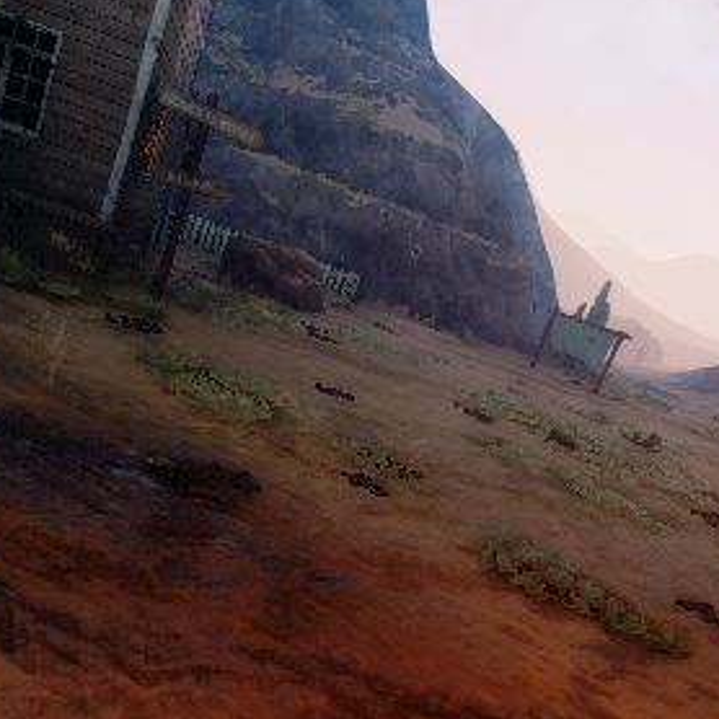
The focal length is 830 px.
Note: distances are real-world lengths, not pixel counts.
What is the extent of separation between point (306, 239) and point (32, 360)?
23305 millimetres

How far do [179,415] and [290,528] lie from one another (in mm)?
2313

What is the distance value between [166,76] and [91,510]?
39.2ft

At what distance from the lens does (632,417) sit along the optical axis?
25.4 metres

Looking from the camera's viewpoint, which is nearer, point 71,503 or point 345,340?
point 71,503

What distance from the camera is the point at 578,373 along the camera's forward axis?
35.1 meters

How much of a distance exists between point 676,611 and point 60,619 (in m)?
5.72

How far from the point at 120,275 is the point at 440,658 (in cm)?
1133

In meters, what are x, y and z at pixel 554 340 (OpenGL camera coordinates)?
(6.84, 0.41, -31.50)

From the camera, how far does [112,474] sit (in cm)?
546

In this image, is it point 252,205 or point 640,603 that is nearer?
point 640,603

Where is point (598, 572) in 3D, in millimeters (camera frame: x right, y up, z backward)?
(2121, -1978, -7603)

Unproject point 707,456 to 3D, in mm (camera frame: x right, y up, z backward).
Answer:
(7996, -2461, -20459)

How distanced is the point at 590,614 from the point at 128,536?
3.61m

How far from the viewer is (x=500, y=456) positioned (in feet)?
38.5

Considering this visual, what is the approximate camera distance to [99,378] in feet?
25.6

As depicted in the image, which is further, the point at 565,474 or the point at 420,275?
the point at 420,275

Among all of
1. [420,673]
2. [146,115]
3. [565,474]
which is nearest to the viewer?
[420,673]

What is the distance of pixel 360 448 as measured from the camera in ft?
28.0

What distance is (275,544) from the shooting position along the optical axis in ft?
17.4

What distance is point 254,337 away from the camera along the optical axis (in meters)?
13.4

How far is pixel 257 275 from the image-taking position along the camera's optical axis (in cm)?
2077

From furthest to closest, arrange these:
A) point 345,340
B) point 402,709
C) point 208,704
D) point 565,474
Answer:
point 345,340 → point 565,474 → point 402,709 → point 208,704
